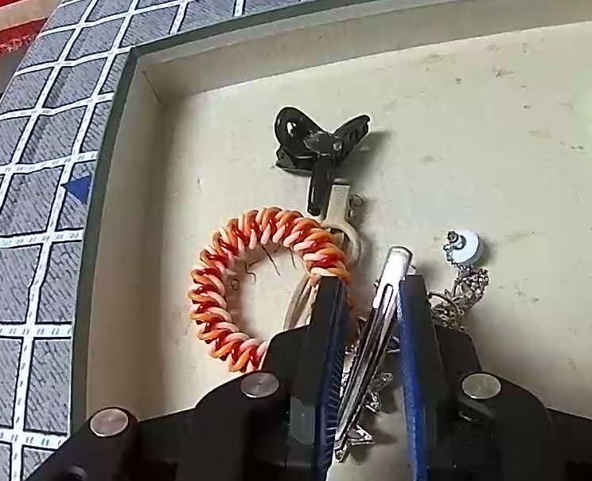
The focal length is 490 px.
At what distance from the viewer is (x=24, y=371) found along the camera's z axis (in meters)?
0.167

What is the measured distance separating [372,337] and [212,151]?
0.109 metres

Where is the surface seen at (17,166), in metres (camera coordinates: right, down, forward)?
(-0.147, -0.032, 0.226)

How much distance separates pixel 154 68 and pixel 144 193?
6.1 centimetres

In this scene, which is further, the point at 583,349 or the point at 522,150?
the point at 522,150

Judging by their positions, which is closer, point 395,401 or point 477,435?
point 477,435

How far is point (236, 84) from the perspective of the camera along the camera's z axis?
0.719ft

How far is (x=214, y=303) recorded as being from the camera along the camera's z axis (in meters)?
0.151

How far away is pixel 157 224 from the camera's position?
0.607ft

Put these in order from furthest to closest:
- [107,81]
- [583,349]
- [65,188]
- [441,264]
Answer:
[107,81] → [65,188] → [441,264] → [583,349]

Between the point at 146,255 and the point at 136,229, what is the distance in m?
0.010

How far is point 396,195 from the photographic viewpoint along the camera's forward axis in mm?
170

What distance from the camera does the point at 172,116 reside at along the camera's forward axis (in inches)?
8.52

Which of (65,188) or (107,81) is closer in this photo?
(65,188)

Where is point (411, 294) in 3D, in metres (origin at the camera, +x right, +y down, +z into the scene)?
(0.026, 0.013, 0.111)

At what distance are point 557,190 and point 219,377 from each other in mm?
131

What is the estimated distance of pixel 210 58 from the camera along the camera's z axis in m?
0.209

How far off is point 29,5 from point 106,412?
1021 mm

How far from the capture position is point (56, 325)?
175mm

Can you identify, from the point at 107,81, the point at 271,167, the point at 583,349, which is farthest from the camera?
the point at 107,81

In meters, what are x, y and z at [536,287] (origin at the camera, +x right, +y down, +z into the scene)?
(0.074, 0.017, 0.140)

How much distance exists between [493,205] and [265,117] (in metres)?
0.102

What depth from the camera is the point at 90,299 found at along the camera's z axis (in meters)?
0.141
